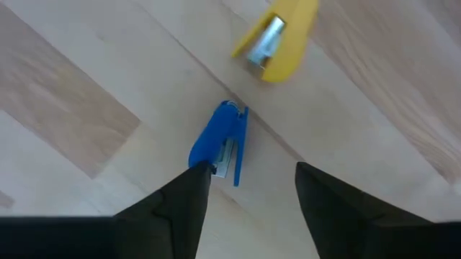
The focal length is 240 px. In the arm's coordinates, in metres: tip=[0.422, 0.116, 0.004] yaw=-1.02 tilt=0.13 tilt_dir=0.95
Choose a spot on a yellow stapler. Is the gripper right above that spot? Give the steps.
Yellow stapler: at (277, 39)
Going straight down, the gripper lands at: (252, 158)
Gap right in the picture ≈ 0.009 m
Gap up in the picture ≈ 0.058 m
Picture right, in the arm's axes = (cos(yaw), sin(yaw)) = (cos(-1.02), sin(-1.02)) = (0.523, -0.852)
Picture up, in the arm's axes = (-sin(yaw), cos(yaw)) = (0.852, 0.523)
Move = gap right · picture right + gap up · picture up = 0.009 · (0.523, -0.852) + 0.058 · (0.852, 0.523) = (0.054, 0.023) m
Goal = tip + move = (0.422, 0.116) + (0.054, 0.023) = (0.476, 0.139) m
Distance to move = √(0.054² + 0.023²) = 0.059 m
Lined up (within 0.02 m)? 0.059 ≥ 0.02, so no
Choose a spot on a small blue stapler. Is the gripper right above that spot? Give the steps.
Small blue stapler: at (220, 144)
Going straight down, the gripper lands at: (252, 158)
Gap right in the picture ≈ -0.017 m
Gap up in the picture ≈ 0.011 m
Picture right, in the arm's axes = (cos(yaw), sin(yaw)) = (cos(-1.02), sin(-1.02)) = (0.523, -0.852)
Picture up, in the arm's axes = (-sin(yaw), cos(yaw)) = (0.852, 0.523)
Move = gap right · picture right + gap up · picture up = -0.017 · (0.523, -0.852) + 0.011 · (0.852, 0.523) = (0.000, 0.020) m
Goal = tip + move = (0.422, 0.116) + (0.000, 0.020) = (0.422, 0.136) m
Distance to move = √(0.000² + 0.020²) = 0.02000 m
Lined up (within 0.02 m)? 0.02000 ≥ 0.02, so no
